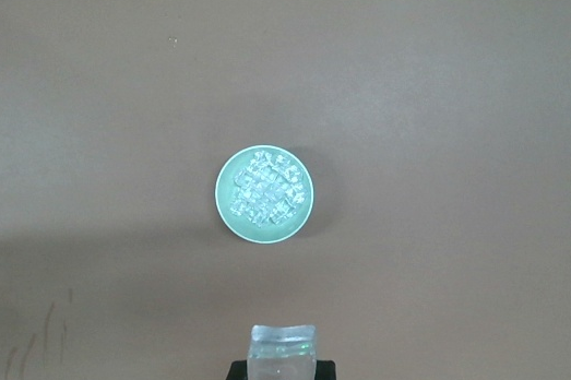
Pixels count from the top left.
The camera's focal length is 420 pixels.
Depth-wise, of the pale green bowl and the ice cube near column 282, row 356, the nearer is the ice cube.
The pale green bowl is roughly 134 mm across.
As the crow flies, the ice cube near column 282, row 356 to the pale green bowl near column 272, row 233 is 458 mm.
